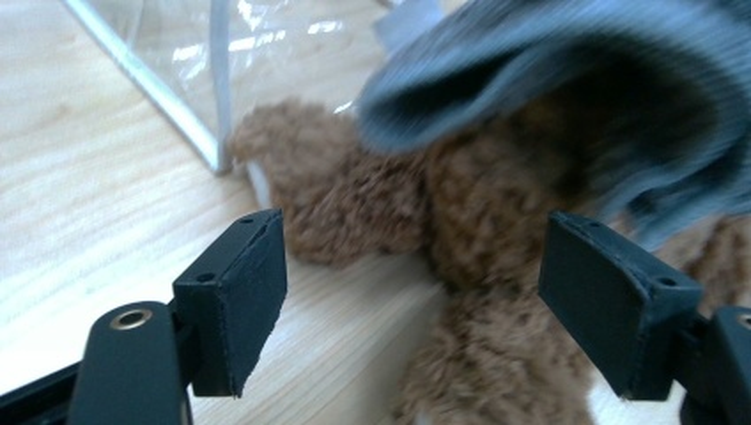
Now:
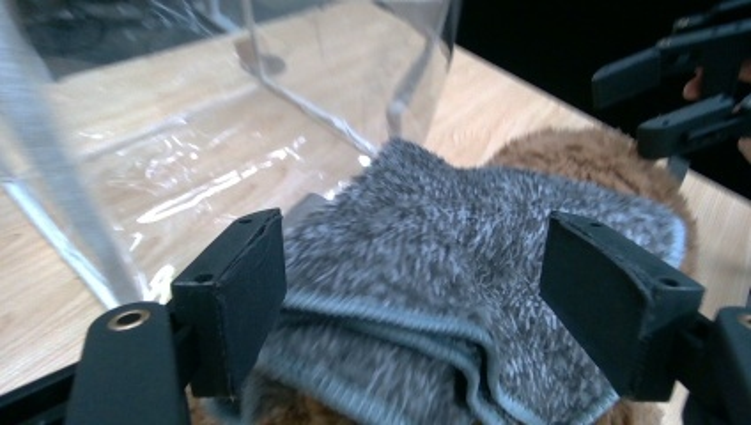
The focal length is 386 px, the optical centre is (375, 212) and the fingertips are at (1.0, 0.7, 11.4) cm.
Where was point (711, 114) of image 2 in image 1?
out of view
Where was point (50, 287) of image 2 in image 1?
[108, 90]
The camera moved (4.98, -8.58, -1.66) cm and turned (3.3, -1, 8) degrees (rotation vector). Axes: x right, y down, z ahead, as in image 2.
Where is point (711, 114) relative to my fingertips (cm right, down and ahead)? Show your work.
Match in image 1: out of view, so can't triangulate
Estimated depth ≈ 19.1 cm
Right of the camera ≈ 16.8 cm
Down from the camera ≈ -4.9 cm
Offset = (right, down, depth) - fingertips = (16.8, -4.9, 19.1) - (1.0, 0.7, 11.4) = (15.8, -5.6, 7.7) cm
Between the fingers? no
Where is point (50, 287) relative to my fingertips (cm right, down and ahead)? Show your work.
Match in image 1: (108, 90)
Lens distortion: small
With the camera's turn undone = (108, 90) rotated by (-3.3, 1, -8) degrees = (109, 152)
Shift in y = 152 - 287 = -135 px
Pixels from centre = 152 - 212 = -60 px
Depth = (focal length · move down - pixels from centre · move ahead) / shift = (386 · (-8.58) - (-60) · (-1.66)) / (-135) = (-3311.88 - 99.6) / (-135) = -3411.48 / (-135) = 25.3 cm
Right of the camera ≈ -21.6 cm
Down from the camera ≈ 5.0 cm
Offset = (right, down, depth) - fingertips = (-21.6, 5.0, 25.3) - (1.0, 0.7, 11.4) = (-22.6, 4.3, 13.9) cm
Between the fingers? no
